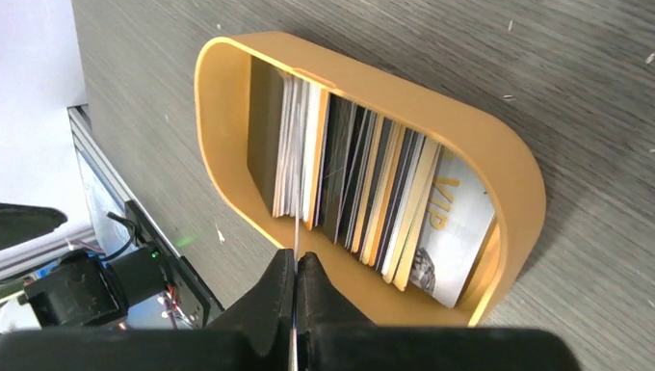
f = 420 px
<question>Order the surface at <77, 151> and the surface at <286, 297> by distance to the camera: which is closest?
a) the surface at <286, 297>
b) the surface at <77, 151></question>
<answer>a)</answer>
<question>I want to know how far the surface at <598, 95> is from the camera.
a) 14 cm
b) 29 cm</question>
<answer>a)</answer>
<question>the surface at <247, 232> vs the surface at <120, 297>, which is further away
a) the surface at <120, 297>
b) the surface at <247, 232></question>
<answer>a)</answer>
